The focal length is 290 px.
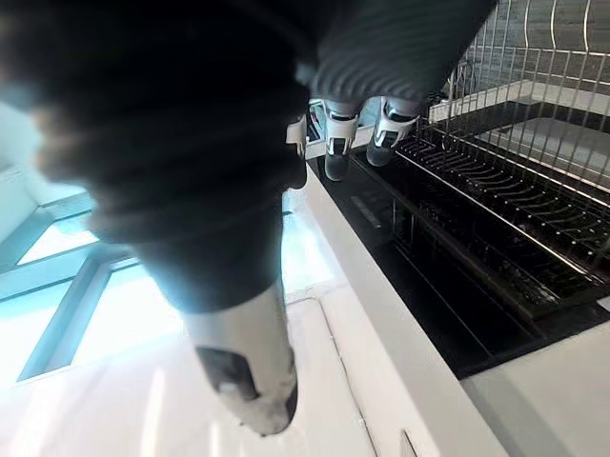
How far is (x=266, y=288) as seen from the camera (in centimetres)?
7.0

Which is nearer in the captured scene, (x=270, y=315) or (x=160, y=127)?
(x=160, y=127)

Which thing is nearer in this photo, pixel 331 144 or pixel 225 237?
pixel 225 237

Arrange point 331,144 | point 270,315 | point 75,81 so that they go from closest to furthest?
point 75,81, point 270,315, point 331,144

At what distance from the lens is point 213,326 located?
0.07m

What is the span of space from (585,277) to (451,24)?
0.41 m

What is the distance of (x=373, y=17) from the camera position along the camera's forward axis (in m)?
0.06

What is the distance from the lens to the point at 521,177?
0.52 metres

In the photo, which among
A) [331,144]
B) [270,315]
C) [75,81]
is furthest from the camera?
[331,144]

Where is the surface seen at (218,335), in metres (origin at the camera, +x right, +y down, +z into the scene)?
(-0.019, 0.023, 0.069)

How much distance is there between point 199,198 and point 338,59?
0.161 feet

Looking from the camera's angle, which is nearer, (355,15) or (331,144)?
(355,15)

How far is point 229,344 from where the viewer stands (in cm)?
6.9

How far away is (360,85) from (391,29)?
0.65 inches

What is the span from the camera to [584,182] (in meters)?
0.46

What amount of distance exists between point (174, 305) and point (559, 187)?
2.034ft

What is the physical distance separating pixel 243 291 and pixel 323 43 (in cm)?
6.0

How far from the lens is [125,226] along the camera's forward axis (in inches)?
2.43

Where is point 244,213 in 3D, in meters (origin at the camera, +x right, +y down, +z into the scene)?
(-0.011, -0.006, 0.061)

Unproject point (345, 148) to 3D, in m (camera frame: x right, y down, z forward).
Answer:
(0.030, -0.057, 0.177)

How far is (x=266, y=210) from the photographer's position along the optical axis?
0.212 ft

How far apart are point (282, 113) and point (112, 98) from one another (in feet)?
0.10

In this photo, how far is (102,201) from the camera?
60mm
